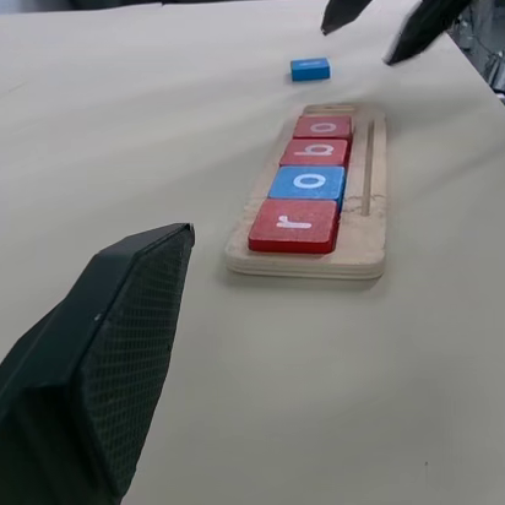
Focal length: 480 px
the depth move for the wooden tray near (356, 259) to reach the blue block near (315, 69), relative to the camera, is farther
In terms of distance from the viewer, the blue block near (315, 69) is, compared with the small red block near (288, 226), farther.
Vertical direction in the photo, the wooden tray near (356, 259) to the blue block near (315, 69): up.
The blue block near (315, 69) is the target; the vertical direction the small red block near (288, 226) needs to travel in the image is up.
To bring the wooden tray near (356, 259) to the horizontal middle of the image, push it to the left.
